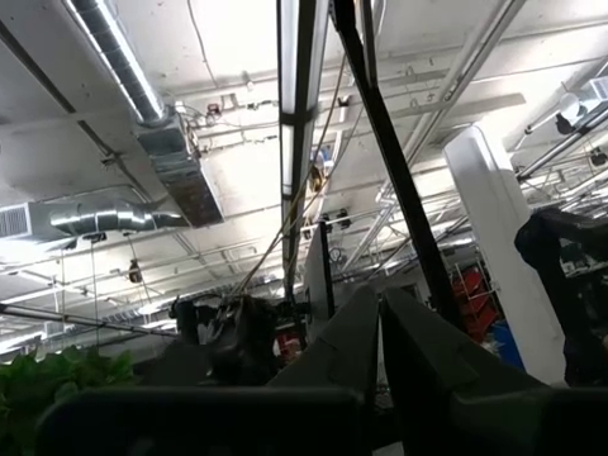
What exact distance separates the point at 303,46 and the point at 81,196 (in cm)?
226.4

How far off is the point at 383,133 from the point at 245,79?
194.2cm

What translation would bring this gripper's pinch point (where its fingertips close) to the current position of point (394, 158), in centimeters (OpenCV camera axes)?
(15.1, -15.0, 65.3)

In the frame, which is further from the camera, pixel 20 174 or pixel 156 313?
pixel 156 313

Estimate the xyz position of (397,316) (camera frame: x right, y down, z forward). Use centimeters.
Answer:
(2.0, 1.8, 8.4)

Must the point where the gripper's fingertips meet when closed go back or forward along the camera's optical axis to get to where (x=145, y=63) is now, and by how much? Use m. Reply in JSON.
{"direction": "forward", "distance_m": 2.168}

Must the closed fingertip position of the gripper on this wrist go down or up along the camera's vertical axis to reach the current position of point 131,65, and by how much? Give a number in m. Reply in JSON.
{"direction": "up", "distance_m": 0.756}

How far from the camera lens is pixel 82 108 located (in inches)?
99.66

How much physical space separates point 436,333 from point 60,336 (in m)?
5.514

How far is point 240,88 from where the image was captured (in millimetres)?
2568

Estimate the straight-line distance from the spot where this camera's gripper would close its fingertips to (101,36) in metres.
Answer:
2.022

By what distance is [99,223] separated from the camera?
3.130 m

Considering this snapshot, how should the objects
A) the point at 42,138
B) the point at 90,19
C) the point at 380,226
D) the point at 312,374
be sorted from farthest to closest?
the point at 380,226 → the point at 42,138 → the point at 90,19 → the point at 312,374

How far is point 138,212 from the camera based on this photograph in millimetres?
3237

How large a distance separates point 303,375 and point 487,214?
3.486 meters

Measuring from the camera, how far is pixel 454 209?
15.426ft

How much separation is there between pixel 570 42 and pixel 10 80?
3546 millimetres

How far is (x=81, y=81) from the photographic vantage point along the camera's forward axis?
234.8 cm

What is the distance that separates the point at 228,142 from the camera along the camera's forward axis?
117.02 inches

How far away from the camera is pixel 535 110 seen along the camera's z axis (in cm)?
358.5

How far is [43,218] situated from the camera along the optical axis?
3023 millimetres

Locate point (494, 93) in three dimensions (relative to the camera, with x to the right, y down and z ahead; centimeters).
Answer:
(155.2, -110.0, 321.0)

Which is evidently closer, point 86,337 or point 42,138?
point 42,138

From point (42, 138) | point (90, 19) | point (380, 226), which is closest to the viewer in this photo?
point (90, 19)

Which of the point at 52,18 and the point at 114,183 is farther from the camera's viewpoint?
the point at 114,183

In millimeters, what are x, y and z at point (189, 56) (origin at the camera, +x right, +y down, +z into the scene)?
(-614, -928, 2284)

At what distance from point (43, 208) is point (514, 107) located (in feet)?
12.391
